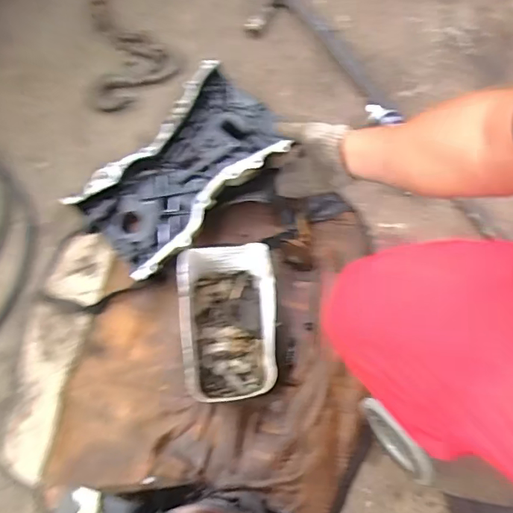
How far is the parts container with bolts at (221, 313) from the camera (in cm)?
68.6
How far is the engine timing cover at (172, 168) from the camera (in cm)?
77.8
